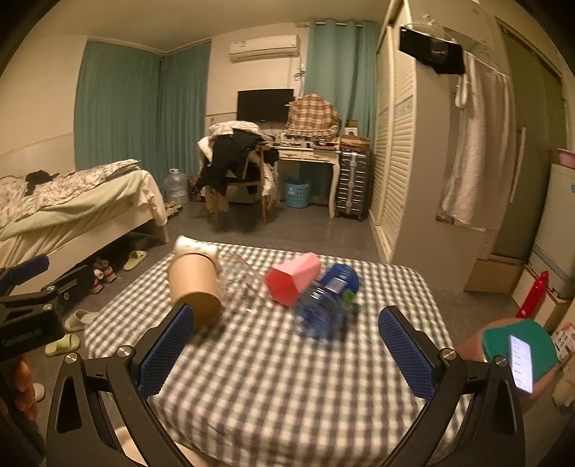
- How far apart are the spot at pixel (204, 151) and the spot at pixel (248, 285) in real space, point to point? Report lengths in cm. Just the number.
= 151
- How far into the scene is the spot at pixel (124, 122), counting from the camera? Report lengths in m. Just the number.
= 2.05
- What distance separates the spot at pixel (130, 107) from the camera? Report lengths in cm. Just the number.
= 205
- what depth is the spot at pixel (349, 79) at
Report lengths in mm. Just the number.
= 1932
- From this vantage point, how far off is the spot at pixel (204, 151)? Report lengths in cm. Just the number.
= 155
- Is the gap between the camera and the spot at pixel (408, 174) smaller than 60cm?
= No
